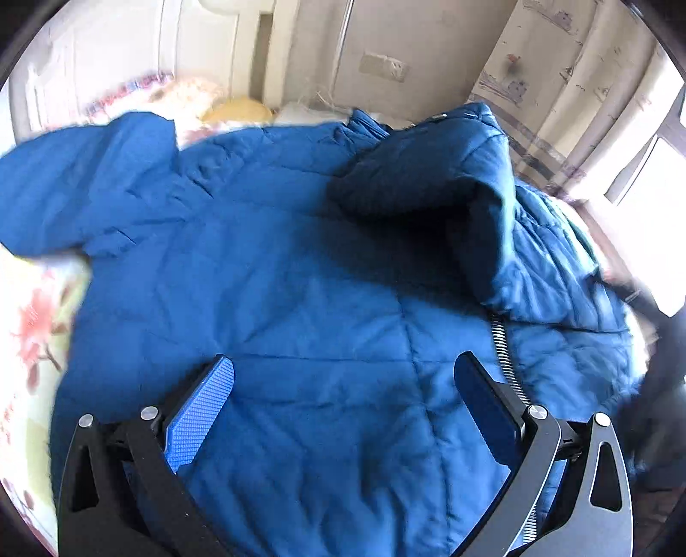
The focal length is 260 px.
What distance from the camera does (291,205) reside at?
0.567 feet

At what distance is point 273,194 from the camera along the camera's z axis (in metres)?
0.174

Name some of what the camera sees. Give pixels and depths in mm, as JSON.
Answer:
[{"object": "zipper", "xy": [506, 356], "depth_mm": 135}, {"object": "pillows", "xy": [206, 103], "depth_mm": 599}, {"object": "large padded jacket", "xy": [279, 266], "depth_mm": 141}]

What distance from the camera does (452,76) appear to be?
0.726 metres

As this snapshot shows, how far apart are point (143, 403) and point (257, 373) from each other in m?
0.056

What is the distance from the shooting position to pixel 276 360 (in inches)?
4.29

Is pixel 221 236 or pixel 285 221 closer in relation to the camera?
pixel 221 236

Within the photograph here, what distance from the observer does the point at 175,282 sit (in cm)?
11.6

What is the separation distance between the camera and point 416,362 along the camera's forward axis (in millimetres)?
121

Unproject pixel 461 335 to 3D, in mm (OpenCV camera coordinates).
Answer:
(66, 30, 137)

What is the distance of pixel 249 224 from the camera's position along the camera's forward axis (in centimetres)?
15.3

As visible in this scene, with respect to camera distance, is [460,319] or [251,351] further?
[460,319]

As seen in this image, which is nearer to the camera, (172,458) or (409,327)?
(172,458)

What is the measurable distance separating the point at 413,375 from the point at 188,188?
0.182 metres

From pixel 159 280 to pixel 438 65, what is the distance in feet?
3.604

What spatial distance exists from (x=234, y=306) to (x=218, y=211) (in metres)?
0.073

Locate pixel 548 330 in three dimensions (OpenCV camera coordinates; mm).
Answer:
(151, 35, 151)

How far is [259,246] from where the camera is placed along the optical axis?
146 millimetres
